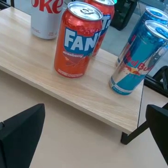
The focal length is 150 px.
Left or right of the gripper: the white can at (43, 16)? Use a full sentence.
The side of the gripper that the white can at (43, 16) is on is the left.
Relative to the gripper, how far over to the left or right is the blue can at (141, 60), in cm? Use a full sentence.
Centering the tool tip on the blue can at (141, 60) calls for a sideways translation of 8.3 cm right.
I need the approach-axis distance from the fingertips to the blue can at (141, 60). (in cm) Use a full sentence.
Ignoring sideways offset, the blue can at (141, 60) is ahead of the fingertips along the gripper's axis by 14.5 cm.
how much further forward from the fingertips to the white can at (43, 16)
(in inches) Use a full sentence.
The remaining forward travel before the fingers are even with the white can at (43, 16) is 9.5 in.
